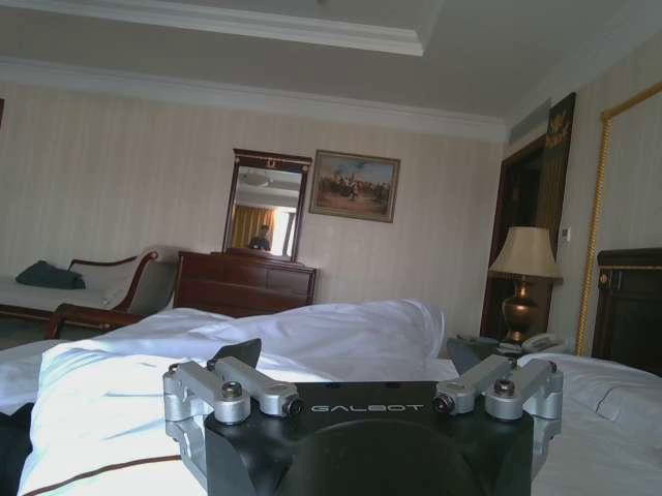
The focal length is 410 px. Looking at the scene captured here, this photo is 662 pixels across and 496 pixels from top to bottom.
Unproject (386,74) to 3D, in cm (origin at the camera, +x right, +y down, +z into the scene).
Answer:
(43.1, -140.9, 323.0)

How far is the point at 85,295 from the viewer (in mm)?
3392

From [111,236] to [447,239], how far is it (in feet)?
10.35

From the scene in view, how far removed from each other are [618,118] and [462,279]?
75.00 inches

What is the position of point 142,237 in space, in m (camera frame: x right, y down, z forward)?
(-1.789, -0.142, 3.835)

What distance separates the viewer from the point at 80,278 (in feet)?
11.96

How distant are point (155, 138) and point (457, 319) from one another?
130.12 inches

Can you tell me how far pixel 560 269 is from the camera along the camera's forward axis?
8.251 ft

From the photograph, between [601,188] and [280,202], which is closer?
[601,188]

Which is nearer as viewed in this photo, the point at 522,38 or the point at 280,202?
the point at 522,38

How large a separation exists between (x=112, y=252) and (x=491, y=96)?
3.67m

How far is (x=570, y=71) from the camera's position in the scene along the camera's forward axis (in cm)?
268.5

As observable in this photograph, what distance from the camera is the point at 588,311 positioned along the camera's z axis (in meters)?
2.16

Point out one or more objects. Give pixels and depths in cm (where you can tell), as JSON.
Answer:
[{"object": "bed", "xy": [341, 330], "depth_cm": 99.0}, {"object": "clothes", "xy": [9, 454]}]

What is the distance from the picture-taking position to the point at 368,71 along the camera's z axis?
126.28 inches

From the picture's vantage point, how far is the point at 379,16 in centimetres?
268.4

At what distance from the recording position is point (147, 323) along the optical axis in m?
1.56

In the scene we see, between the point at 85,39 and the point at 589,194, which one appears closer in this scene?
the point at 589,194
